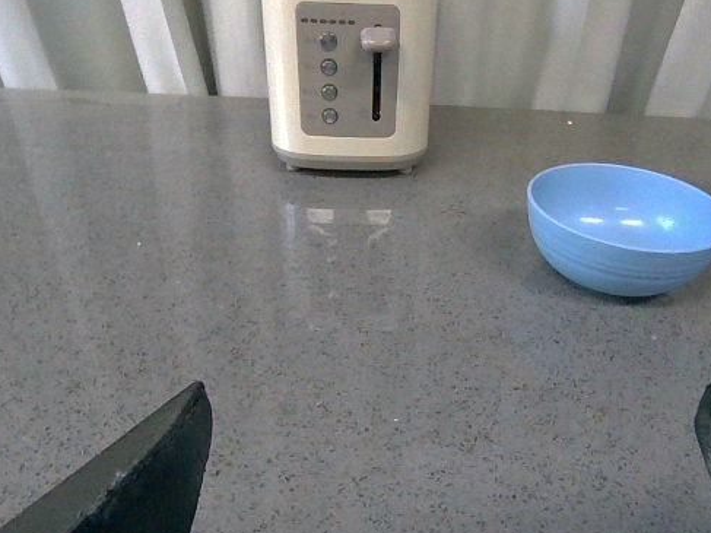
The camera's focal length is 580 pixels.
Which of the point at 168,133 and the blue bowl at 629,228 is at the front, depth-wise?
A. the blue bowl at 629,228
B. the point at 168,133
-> A.
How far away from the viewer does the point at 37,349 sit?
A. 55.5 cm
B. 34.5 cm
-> B.
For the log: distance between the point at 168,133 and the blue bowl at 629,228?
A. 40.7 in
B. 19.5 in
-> B.
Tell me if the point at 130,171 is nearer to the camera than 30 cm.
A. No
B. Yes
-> A.
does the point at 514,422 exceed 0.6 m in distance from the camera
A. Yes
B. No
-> B.
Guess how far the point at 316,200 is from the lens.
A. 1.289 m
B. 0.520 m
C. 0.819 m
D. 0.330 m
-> B.
